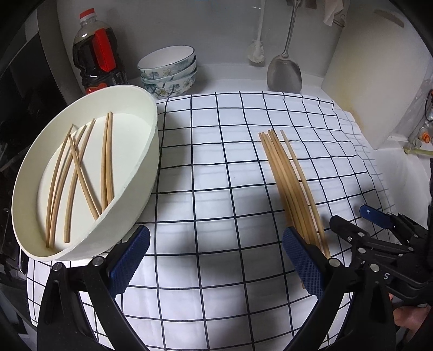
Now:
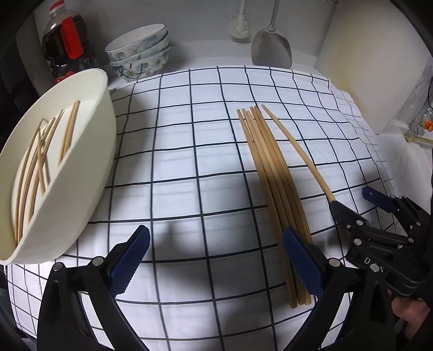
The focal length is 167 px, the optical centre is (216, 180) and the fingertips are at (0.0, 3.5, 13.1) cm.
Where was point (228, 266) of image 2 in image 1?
[254, 256]
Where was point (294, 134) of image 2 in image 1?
[303, 154]
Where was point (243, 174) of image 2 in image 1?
[264, 186]
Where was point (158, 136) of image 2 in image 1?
[194, 152]
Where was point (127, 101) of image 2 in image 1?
[161, 118]
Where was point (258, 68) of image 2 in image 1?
[274, 94]
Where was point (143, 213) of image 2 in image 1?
[186, 216]
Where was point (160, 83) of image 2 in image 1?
[190, 104]
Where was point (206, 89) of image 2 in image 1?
[231, 112]
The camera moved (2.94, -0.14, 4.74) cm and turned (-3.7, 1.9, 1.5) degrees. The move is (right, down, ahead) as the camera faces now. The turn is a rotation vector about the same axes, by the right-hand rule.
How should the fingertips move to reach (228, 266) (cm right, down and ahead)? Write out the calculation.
Same point in image 1: (254, 256)
Lens distortion: large, but it has little effect on this depth
Corrected for the turn = (254, 256) rotated by (3.7, -1.9, -1.5) degrees = (249, 242)
Shift in y = 242 - 266 = -24 px
Pixels from centre = 242 - 180 = 62 px
Depth = (focal length * move down - pixels from centre * move ahead) / shift = (167 * (-0.14) - 62 * 4.74) / (-24) = (-23.38 - 293.88) / (-24) = -317.26 / (-24) = 13.2 cm
Right of the camera ≈ 1.1 cm
Down from the camera ≈ 7.6 cm
From the fingertips = (right, down, depth) - fingertips = (1.1, 7.6, 13.2) - (0.0, 3.5, 13.1) = (1.1, 4.1, 0.1) cm
Between the fingers? no
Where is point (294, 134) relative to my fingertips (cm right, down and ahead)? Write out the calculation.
Same point in image 1: (303, 154)
Lens distortion: too large to triangulate
Estimated depth ≈ 19.9 cm
Right of the camera ≈ 10.4 cm
Down from the camera ≈ -6.2 cm
From the fingertips = (right, down, depth) - fingertips = (10.4, -6.2, 19.9) - (0.0, 3.5, 13.1) = (10.4, -9.7, 6.8) cm
Between the fingers? no
